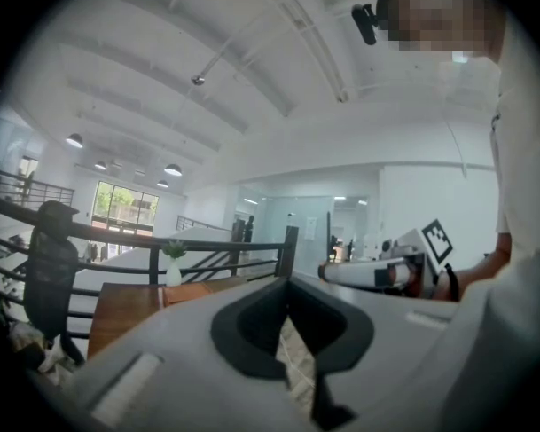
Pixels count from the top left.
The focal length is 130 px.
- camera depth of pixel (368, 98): 1.40 metres.
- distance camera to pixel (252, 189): 4.86 metres.
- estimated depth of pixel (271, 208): 5.22 metres.
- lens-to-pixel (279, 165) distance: 2.43 metres.
